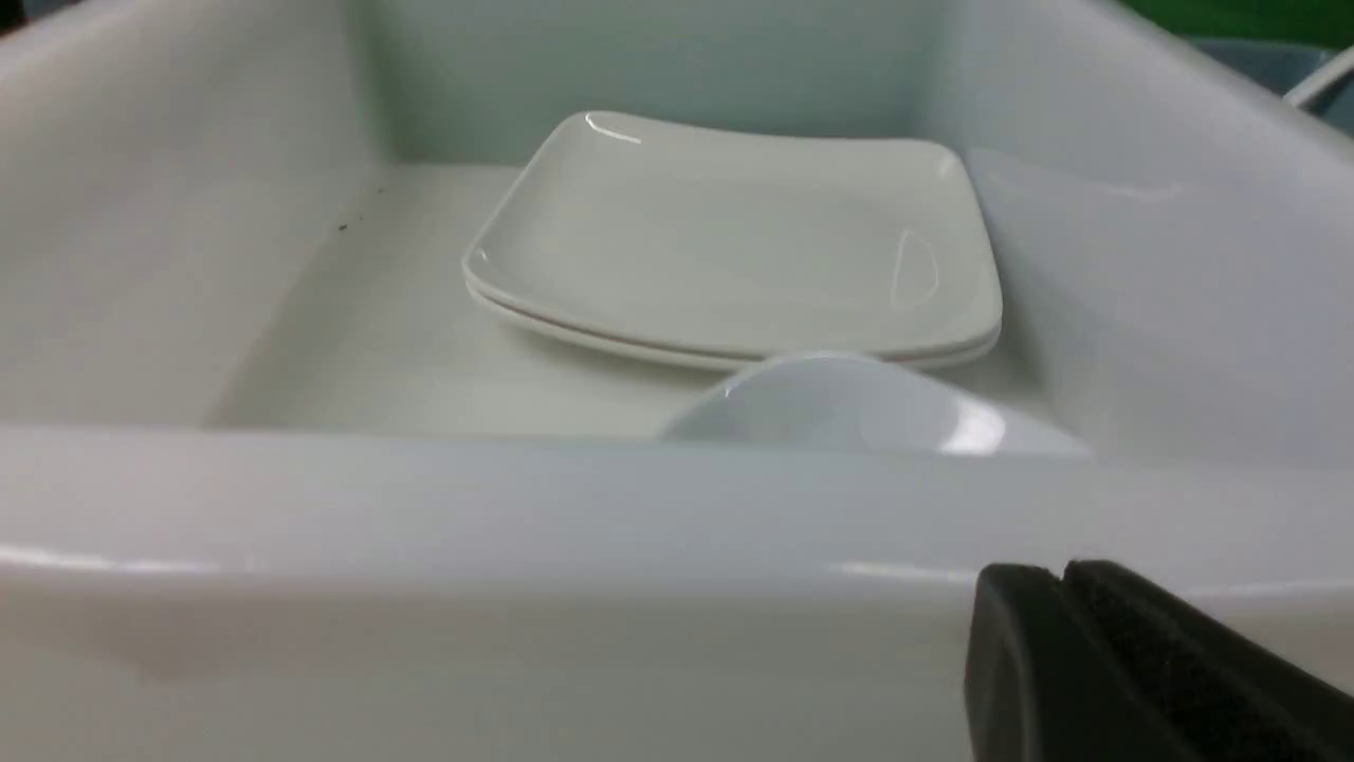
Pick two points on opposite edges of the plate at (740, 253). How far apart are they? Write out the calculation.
Actual span ≈ 24.2 cm
Opposite edges: (485, 225), (998, 272)
Span in pixels = sqrt((998 - 485)^2 + (272 - 225)^2) = 515 px
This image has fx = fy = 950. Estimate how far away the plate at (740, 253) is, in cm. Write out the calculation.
Depth = focal length * actual span / span in pixels = 950 * 24.2 / 515 = 44.6 cm
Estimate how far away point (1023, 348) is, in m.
0.426
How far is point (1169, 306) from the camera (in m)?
0.319
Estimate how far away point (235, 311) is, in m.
0.392
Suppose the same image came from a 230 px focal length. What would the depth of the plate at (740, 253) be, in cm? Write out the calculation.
Depth = focal length * actual span / span in pixels = 230 * 24.2 / 515 = 10.8 cm
